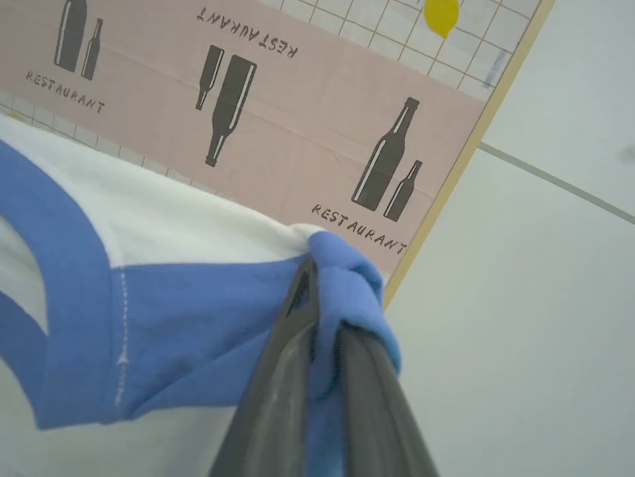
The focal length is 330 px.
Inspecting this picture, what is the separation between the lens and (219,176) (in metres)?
0.554

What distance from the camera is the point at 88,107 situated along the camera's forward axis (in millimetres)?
555

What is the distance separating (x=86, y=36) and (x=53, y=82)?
10.5 cm

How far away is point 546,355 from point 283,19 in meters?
0.873

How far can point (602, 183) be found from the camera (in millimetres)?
660

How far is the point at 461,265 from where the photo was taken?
72.0cm

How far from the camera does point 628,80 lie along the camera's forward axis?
0.610 m

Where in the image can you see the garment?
[168, 318]

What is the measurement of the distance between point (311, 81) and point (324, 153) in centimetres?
11.1

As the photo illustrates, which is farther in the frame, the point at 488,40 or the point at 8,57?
the point at 8,57

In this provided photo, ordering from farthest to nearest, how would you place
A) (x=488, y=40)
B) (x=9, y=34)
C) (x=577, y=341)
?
(x=577, y=341) → (x=9, y=34) → (x=488, y=40)

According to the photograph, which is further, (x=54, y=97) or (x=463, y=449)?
(x=463, y=449)

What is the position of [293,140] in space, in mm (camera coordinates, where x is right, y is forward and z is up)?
(-39, 526, 158)

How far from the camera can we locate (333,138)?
518mm

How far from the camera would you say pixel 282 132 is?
52.5cm

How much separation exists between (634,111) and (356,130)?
0.583m

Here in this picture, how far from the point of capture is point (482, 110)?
485mm

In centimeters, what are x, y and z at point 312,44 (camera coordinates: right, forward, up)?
(-0.7, 49.2, 29.6)
